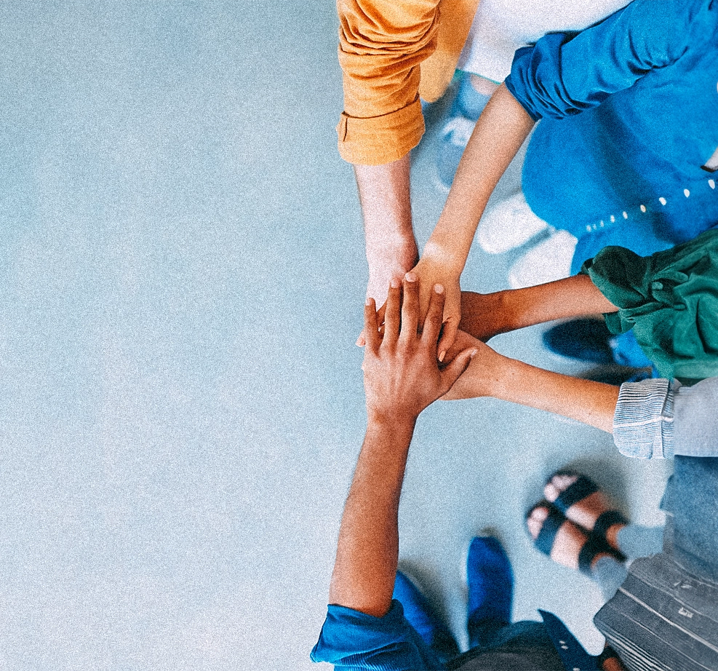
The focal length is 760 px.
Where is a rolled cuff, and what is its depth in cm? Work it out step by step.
Position in the image: (380, 135)
Endpoints: (339, 147), (423, 123)
Apparent size = √((423 - 339)² + (147 - 123)²) = 87 px
Actual size ≈ 12.5 cm
Depth = focal length · actual size / apparent size = 760 · 12.5 / 87 = 109.2 cm
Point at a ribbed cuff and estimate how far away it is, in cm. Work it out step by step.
Position in the image: (644, 419)
Endpoints: (643, 458), (647, 380)
Apparent size = √((647 - 643)² + (458 - 380)²) = 78 px
Actual size ≈ 11.5 cm
Depth = focal length · actual size / apparent size = 760 · 11.5 / 78 = 112.1 cm
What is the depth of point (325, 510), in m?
1.506
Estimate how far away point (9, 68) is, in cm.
153.0
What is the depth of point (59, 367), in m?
1.500
